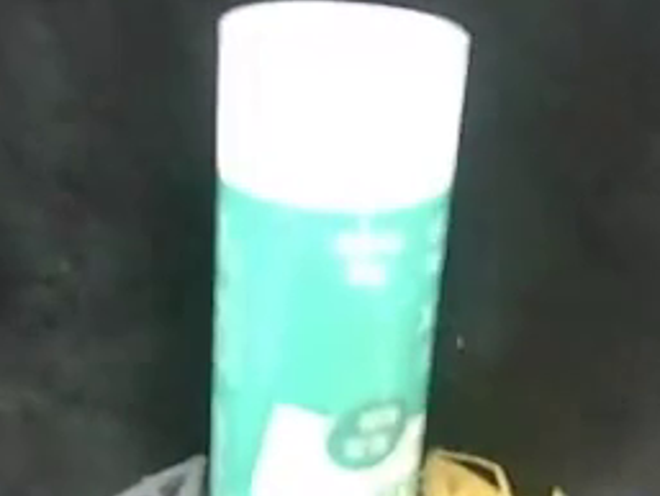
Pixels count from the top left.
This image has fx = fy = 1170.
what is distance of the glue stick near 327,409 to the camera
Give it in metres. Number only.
0.113
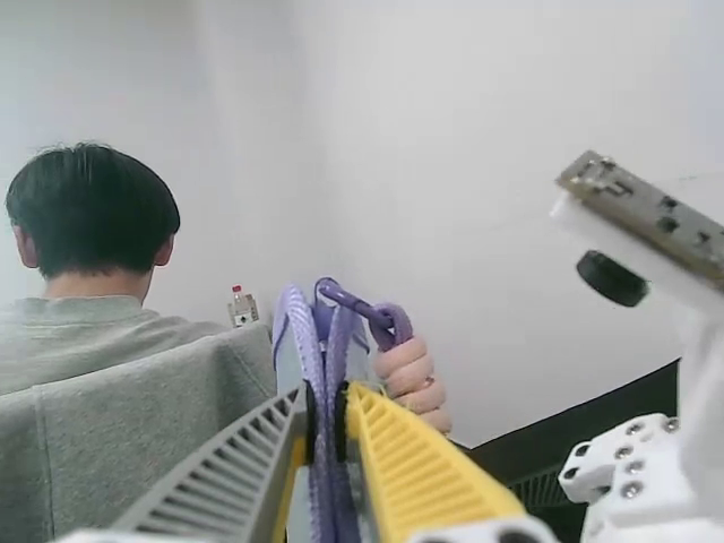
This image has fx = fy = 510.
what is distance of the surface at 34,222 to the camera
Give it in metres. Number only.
0.594
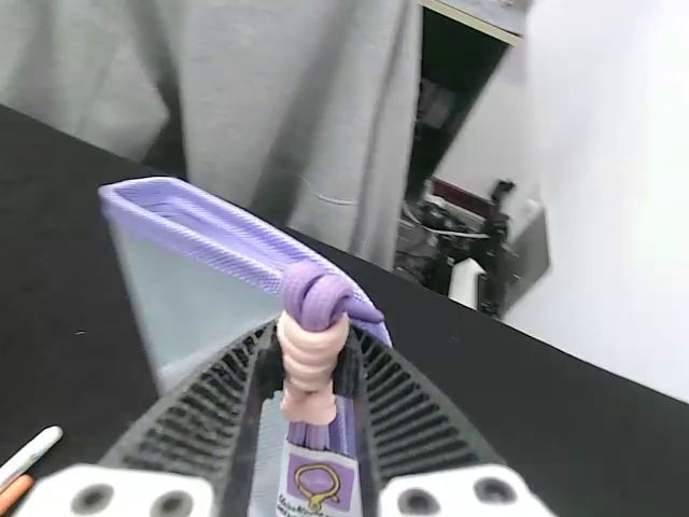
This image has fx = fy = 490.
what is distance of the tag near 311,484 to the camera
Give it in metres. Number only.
0.145
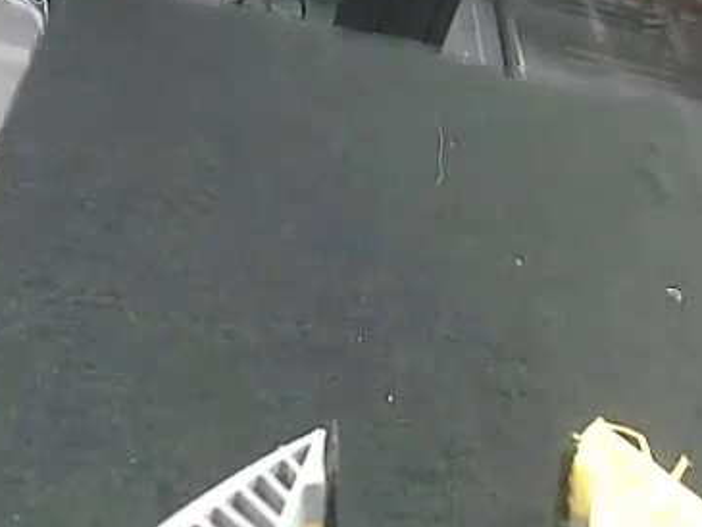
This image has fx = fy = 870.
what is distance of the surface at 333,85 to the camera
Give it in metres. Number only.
0.347
